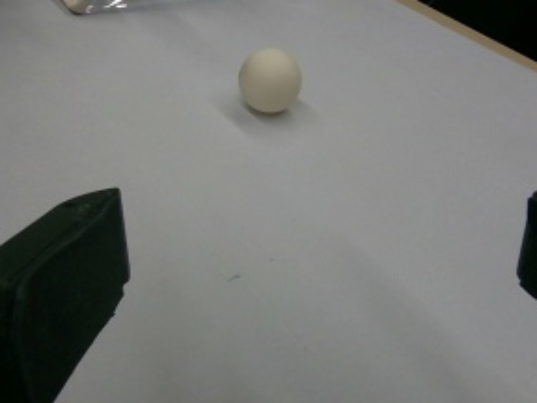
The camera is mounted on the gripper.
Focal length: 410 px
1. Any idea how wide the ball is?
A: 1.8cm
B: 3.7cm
B
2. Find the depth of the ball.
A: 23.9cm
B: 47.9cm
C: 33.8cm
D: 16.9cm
A
